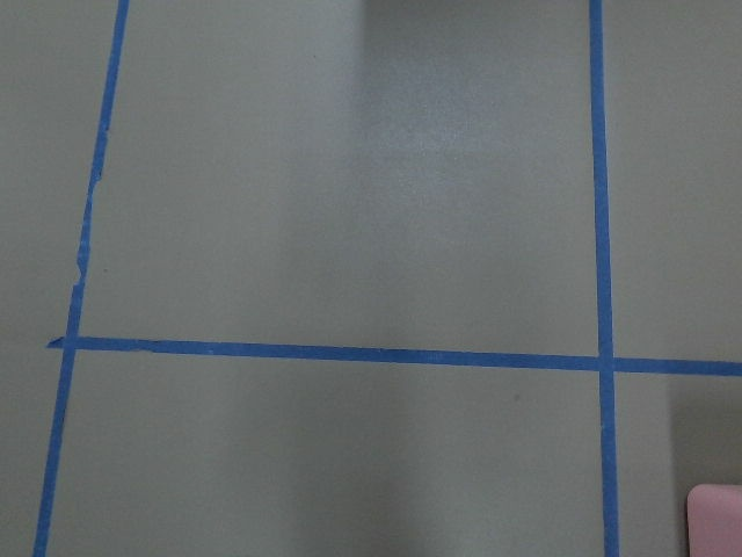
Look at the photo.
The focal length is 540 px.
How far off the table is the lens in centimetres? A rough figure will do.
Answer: The camera is at 40 cm.
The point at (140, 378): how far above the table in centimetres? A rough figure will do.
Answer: It's 0 cm up.
